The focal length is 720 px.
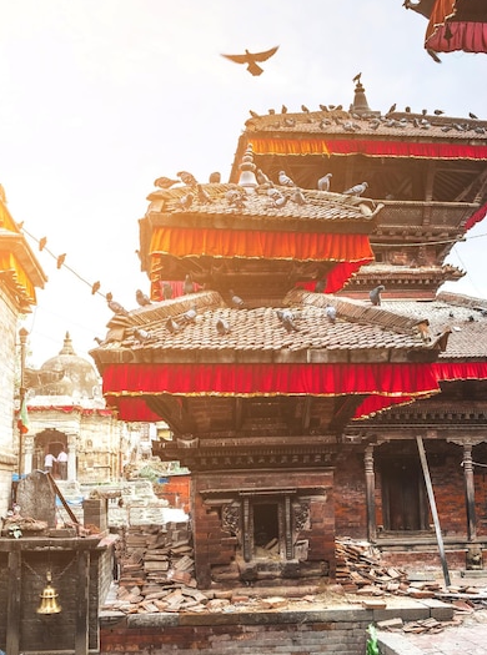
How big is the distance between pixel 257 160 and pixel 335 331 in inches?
359

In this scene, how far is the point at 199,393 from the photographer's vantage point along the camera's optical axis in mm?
8972

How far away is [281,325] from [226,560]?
334 cm

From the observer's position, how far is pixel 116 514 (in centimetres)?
2976

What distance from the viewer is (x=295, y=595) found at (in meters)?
9.71

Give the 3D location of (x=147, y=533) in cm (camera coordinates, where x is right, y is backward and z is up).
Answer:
(-145, -1092, -312)

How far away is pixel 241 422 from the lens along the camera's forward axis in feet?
32.9

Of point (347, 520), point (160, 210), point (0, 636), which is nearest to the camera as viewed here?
point (160, 210)

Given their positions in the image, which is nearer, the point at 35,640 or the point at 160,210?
the point at 160,210

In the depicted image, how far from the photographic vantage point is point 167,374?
9025 millimetres

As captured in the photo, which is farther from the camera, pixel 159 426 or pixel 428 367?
pixel 159 426

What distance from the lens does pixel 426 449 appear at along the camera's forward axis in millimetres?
17798

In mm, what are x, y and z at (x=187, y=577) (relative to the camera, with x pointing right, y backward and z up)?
(-758, -9843, -3406)

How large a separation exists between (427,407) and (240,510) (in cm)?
790

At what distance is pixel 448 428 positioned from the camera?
1653 cm

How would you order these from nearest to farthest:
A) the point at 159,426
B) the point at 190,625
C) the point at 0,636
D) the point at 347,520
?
1. the point at 190,625
2. the point at 0,636
3. the point at 347,520
4. the point at 159,426

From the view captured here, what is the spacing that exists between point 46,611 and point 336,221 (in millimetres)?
8953

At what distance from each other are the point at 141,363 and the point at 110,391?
51cm

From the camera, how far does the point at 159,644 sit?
8985 millimetres

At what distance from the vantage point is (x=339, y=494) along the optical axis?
17551mm

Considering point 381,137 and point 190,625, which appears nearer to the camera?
point 190,625

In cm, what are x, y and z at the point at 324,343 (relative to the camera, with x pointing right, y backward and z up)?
(105, -940, -21)

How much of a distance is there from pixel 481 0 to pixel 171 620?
7636 mm
